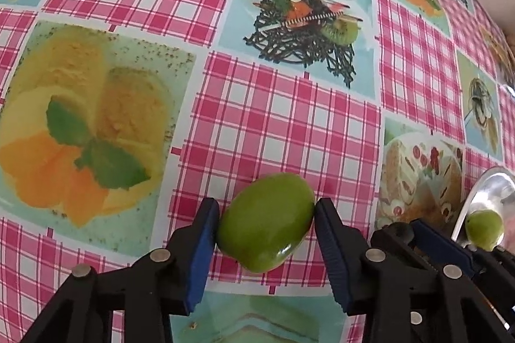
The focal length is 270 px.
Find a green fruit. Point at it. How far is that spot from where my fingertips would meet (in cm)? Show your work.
Where the fingertips would meet: at (263, 206), depth: about 13.1 cm
Green fruit: at (265, 227), depth: about 10.5 cm
Forward = object depth - fingertip depth = 10.5 - 13.1 = -2.6 cm
Right of the fingertips: about 0.1 cm
Down from the fingertips: about 0.2 cm
Distance = sqrt(forward^2 + right^2 + down^2) = sqrt((-2.6)^2 + 0.1^2 + 0.2^2) = 2.6 cm
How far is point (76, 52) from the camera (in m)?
0.12
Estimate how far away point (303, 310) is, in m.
0.13
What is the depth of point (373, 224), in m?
0.16
